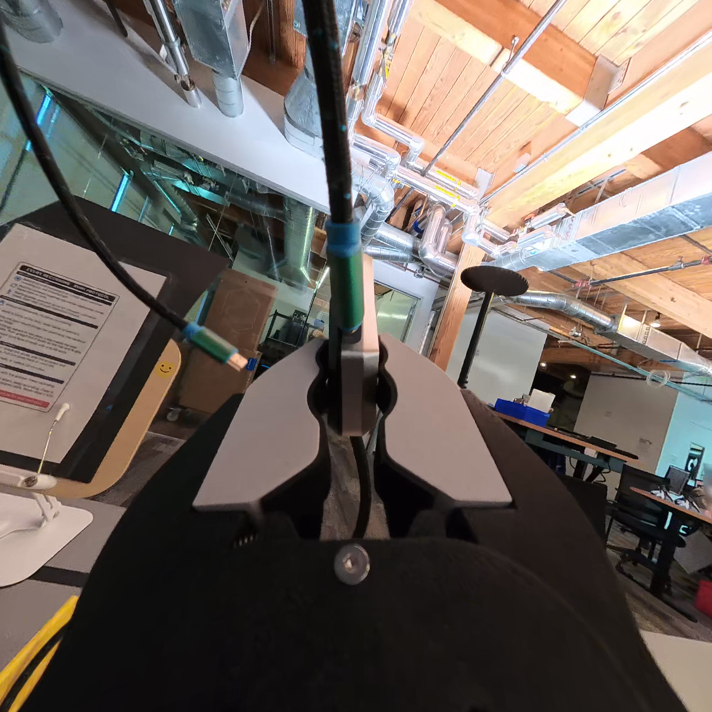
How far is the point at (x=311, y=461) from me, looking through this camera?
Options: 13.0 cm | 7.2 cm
7.2 cm

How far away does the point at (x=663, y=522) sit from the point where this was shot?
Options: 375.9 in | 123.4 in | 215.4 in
123.4 in

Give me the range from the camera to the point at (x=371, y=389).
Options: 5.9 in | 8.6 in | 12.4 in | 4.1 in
4.1 in

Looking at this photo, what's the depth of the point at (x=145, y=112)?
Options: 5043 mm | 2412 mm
2412 mm

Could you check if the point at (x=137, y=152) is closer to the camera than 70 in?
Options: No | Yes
No

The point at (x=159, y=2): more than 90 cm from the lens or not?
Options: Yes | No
Yes

